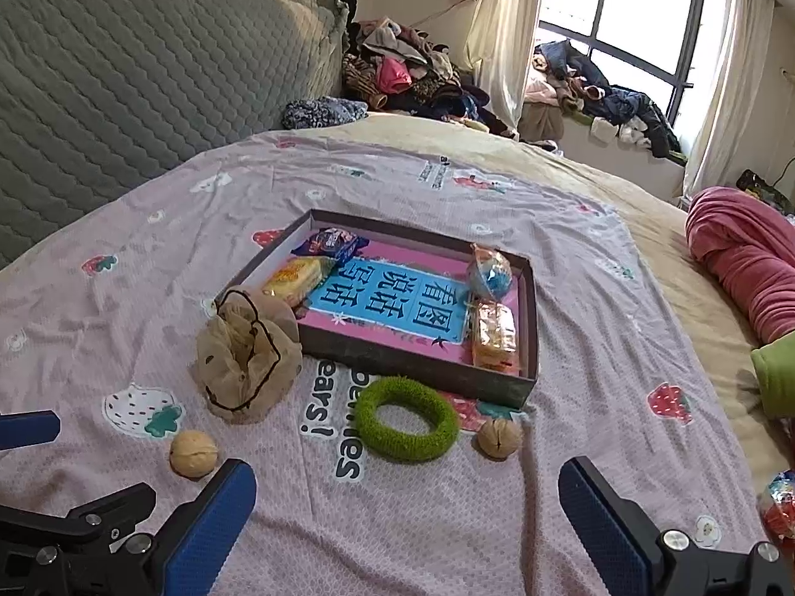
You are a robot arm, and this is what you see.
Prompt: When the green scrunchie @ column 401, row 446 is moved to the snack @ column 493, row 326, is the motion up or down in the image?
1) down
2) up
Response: 2

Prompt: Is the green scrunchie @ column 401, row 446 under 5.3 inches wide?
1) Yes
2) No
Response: 1

